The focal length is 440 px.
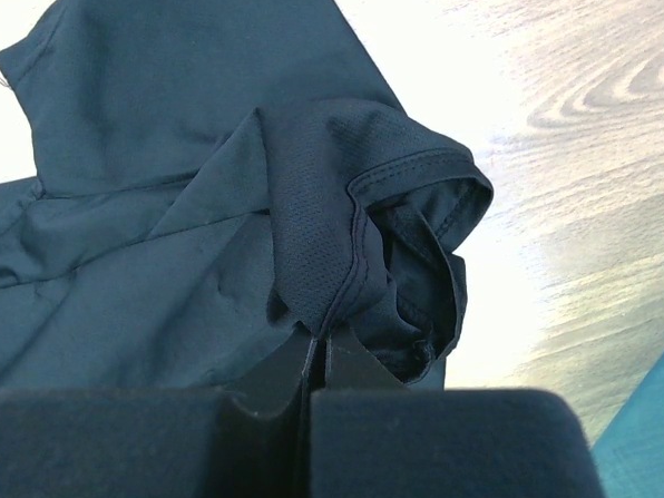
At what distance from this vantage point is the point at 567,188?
219mm

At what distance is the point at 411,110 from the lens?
0.699 feet

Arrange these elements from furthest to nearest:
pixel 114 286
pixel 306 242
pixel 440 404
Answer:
pixel 114 286
pixel 306 242
pixel 440 404

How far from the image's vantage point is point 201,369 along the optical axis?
0.225 meters

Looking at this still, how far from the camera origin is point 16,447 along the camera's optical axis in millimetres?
32

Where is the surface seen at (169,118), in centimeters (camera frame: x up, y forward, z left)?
(6.3, 21.3, 7.8)

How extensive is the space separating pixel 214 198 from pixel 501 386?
18.7 centimetres

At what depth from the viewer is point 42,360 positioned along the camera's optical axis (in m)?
0.232

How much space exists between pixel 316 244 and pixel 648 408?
7.80 inches

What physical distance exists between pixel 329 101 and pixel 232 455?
173 millimetres

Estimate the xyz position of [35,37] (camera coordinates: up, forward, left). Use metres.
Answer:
(0.096, 0.202, 0.135)

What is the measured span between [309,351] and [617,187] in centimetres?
19.8

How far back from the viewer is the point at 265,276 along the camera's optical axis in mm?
214

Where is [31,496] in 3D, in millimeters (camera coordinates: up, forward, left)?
(-17, 30, 21)

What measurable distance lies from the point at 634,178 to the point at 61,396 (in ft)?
0.842

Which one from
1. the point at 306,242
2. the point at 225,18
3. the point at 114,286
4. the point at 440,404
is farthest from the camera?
the point at 114,286

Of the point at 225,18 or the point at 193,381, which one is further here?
the point at 193,381

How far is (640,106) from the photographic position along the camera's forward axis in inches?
8.22

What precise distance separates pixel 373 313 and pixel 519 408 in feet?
0.395

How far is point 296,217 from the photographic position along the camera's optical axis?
0.143 m

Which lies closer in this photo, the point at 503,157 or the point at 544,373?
the point at 503,157

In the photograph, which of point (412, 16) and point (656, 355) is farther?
point (656, 355)

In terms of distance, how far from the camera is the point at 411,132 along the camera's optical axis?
0.572 feet
